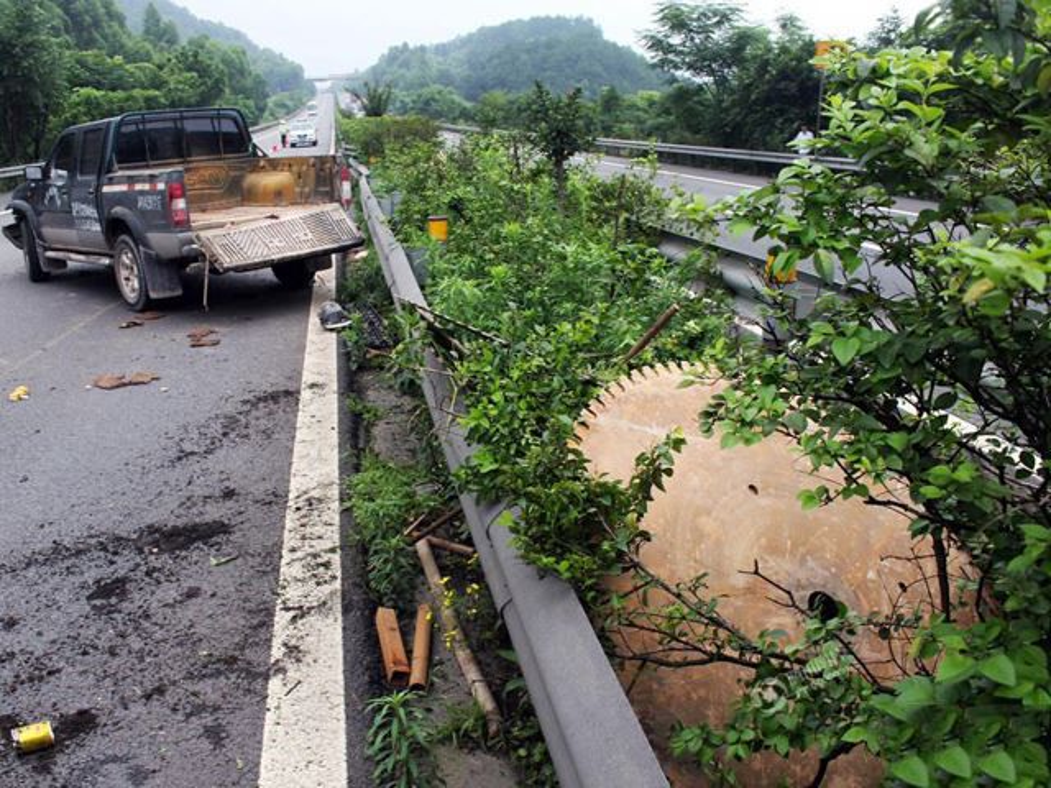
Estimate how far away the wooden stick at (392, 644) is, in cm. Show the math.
Opposite edges: (381, 606), (399, 679)
Actual size ≈ 27.8 cm
Size in pixels = √((399 − 381)² + (679 − 606)²) = 75 px
Focal length ≈ 900 px
Depth = focal length × actual size / size in pixels = 900 × 27.8 / 75 = 333.6 cm
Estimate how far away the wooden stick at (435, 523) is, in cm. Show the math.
Opposite edges: (404, 535), (460, 509)
Actual size ≈ 28.5 cm
Size in pixels = √((460 − 404)² + (535 − 509)²) = 62 px
Depth = focal length × actual size / size in pixels = 900 × 28.5 / 62 = 413.7 cm
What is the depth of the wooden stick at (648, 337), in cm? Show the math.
Opposite edges: (678, 304), (624, 362)
Actual size ≈ 30.2 cm
Size in pixels = √((678 − 624)² + (362 − 304)²) = 79 px
Depth = focal length × actual size / size in pixels = 900 × 30.2 / 79 = 344.1 cm
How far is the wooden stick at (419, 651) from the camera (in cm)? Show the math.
Opposite edges: (425, 603), (418, 688)
Actual size ≈ 31.5 cm
Size in pixels = √((425 − 418)² + (688 − 603)²) = 85 px
Depth = focal length × actual size / size in pixels = 900 × 31.5 / 85 = 333.5 cm
